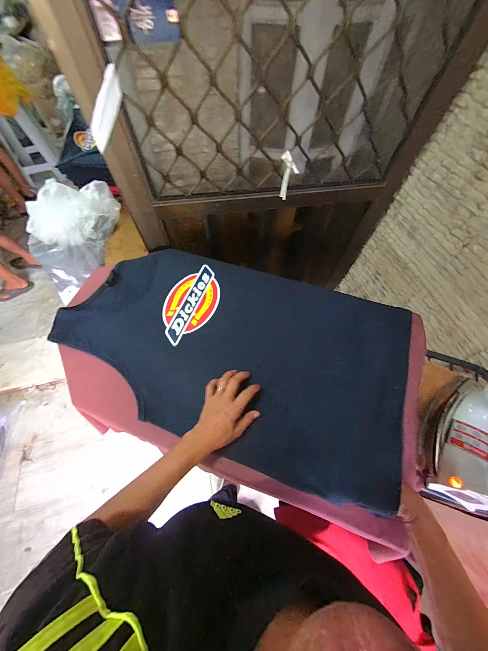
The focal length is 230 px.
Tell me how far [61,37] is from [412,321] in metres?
0.800

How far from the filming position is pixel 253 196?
59.9 cm

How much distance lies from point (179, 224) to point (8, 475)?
4.766 ft

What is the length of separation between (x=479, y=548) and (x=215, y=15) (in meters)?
1.126

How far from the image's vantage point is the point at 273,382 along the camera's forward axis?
0.491 m

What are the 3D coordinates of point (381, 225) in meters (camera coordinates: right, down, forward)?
(0.427, -0.311, 0.719)

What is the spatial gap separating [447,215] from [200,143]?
60.0 cm

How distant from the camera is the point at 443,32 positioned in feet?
1.239

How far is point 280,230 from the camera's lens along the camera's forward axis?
0.779 metres

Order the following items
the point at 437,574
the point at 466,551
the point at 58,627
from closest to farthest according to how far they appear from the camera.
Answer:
the point at 58,627
the point at 437,574
the point at 466,551

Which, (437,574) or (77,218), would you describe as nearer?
(437,574)

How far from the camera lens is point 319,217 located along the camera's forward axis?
731 millimetres

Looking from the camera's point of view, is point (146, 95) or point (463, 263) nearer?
point (146, 95)

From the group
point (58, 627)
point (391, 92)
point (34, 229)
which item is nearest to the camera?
point (58, 627)

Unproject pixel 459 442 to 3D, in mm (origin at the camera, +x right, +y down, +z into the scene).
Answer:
(392, 212, 421)

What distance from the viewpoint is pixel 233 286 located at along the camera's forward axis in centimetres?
60.6

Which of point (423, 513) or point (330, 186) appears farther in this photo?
point (330, 186)

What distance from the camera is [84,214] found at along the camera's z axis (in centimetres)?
104.5

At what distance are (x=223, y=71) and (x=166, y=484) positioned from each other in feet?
2.449

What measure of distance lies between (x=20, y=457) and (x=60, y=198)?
124.5 cm

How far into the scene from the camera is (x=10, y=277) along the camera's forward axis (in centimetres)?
150.6

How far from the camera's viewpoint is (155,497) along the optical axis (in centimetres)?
35.0

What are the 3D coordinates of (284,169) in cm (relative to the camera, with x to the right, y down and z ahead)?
(9.4, -35.8, 53.1)
